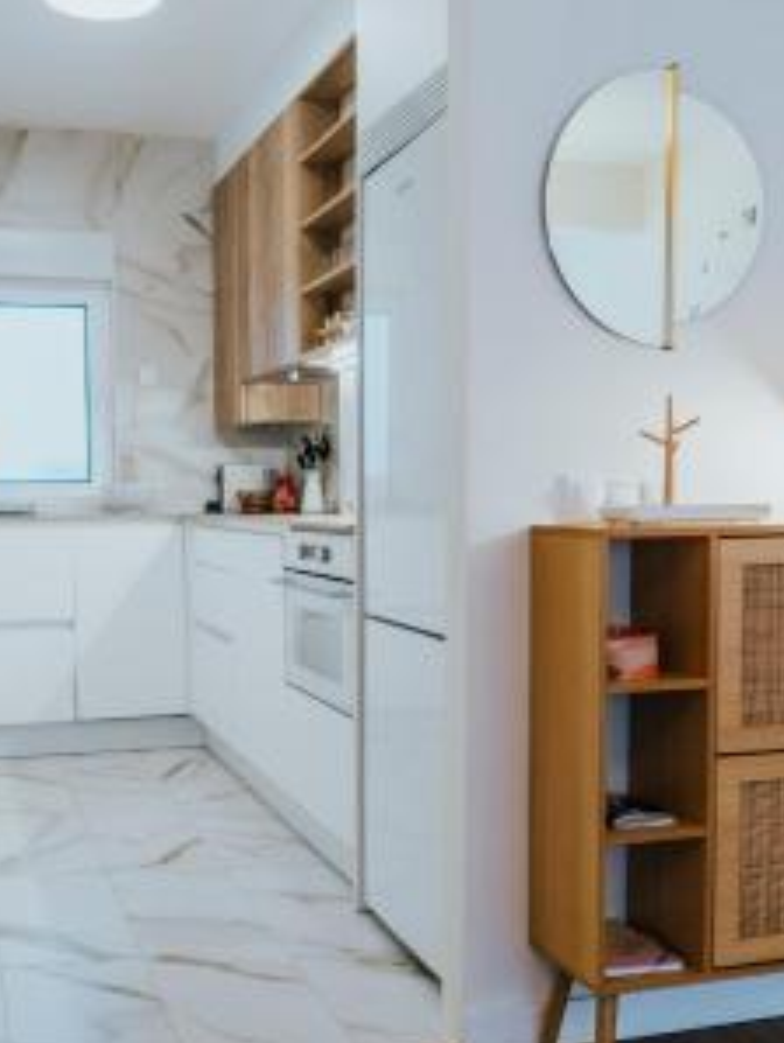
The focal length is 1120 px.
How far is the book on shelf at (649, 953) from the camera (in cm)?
191.4
